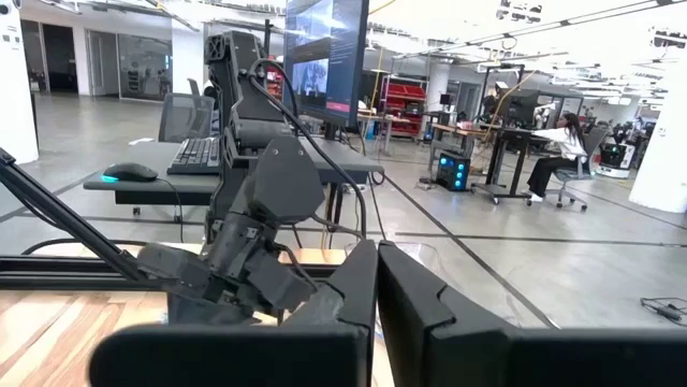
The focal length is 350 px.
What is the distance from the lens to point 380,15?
4686mm

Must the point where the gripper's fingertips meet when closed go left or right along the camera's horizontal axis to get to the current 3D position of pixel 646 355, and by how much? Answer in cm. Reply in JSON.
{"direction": "right", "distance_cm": 2.0}

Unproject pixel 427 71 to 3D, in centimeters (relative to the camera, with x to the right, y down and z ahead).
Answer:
(121.5, -177.3, 503.8)

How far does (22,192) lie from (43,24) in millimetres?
5829

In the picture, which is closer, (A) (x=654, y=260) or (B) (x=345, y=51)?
(B) (x=345, y=51)

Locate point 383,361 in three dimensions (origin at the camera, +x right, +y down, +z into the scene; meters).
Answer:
(0.055, 0.229, 0.477)

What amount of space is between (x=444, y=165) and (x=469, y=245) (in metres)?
1.970

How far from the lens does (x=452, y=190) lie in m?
4.684

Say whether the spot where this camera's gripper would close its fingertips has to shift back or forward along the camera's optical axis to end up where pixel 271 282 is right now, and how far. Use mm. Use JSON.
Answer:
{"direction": "forward", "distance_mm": 216}

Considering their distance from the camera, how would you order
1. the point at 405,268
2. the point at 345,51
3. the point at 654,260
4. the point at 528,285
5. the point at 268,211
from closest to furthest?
the point at 405,268, the point at 268,211, the point at 345,51, the point at 528,285, the point at 654,260

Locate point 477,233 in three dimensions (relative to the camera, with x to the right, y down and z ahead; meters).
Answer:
(1.275, 0.377, 3.332)

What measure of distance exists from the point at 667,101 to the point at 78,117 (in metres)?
7.864

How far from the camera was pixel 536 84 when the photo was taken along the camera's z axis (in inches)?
194.88

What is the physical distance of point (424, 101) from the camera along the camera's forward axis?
5.101 metres

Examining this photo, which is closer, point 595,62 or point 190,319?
point 190,319

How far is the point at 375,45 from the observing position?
4865 mm

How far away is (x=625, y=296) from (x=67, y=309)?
3209 mm

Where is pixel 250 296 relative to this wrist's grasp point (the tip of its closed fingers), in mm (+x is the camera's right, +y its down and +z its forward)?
(-102, 82, 234)

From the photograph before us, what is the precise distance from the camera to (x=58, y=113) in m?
5.045

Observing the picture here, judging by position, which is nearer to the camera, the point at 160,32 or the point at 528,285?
the point at 528,285

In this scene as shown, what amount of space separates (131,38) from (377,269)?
5871 millimetres

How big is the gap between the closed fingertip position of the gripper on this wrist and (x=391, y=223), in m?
3.277

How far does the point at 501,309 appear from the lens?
2.207 meters

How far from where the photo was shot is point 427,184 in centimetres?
482.0

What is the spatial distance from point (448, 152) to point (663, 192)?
107.36 inches

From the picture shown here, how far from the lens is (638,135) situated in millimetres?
5149

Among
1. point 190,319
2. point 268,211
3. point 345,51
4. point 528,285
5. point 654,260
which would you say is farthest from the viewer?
point 654,260
